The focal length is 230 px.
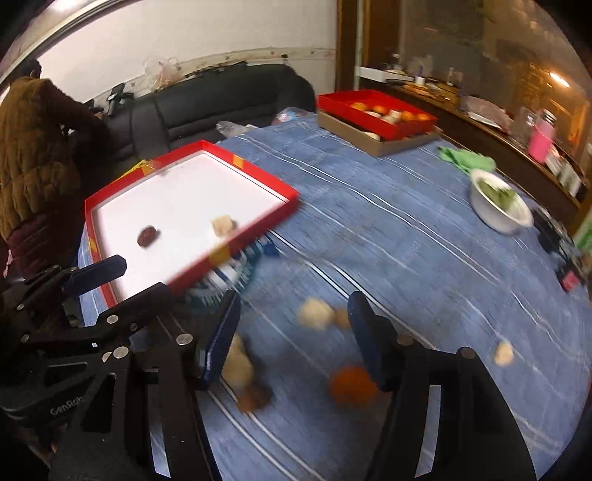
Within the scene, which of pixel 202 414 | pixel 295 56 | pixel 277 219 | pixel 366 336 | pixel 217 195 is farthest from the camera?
pixel 295 56

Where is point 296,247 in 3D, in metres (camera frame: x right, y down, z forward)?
(0.004, 0.007, 0.258)

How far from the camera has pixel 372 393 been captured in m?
0.138

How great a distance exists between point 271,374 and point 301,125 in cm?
52.6

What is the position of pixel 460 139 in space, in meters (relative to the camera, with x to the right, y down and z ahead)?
(0.599, -0.365, 0.589)

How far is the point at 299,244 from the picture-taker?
261 mm

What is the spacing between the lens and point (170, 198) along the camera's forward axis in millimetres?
308

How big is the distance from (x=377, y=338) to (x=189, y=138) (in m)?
1.223

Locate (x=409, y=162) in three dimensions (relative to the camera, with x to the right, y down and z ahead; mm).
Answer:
(238, -162, 404)

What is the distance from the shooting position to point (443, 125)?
0.631m

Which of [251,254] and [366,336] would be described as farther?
[251,254]

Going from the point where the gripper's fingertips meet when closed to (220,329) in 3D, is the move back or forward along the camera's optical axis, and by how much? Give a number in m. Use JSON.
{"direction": "back", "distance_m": 0.046}

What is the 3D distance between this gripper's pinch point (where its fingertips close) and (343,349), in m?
0.087

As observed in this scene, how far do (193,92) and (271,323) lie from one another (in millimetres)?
1219

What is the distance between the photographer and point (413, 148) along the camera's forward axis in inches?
17.76

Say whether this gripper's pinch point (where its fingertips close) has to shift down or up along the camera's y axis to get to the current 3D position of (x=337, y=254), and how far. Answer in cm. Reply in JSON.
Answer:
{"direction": "up", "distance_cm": 2.2}

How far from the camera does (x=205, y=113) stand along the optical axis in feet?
3.233

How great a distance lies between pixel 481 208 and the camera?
27.7 cm

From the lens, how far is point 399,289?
0.212 metres

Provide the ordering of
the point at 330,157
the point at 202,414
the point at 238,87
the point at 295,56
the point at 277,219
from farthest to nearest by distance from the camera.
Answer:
the point at 295,56
the point at 238,87
the point at 330,157
the point at 277,219
the point at 202,414

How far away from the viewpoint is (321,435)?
12.6cm

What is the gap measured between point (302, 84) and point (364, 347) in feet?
4.672

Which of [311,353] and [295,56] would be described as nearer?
[311,353]

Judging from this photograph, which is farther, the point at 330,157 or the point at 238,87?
the point at 238,87

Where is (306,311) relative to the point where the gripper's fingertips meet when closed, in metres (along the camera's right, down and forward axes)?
(0.010, 0.022, 0.054)

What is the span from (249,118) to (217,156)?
35.35 inches

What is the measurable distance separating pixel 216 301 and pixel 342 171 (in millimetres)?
284
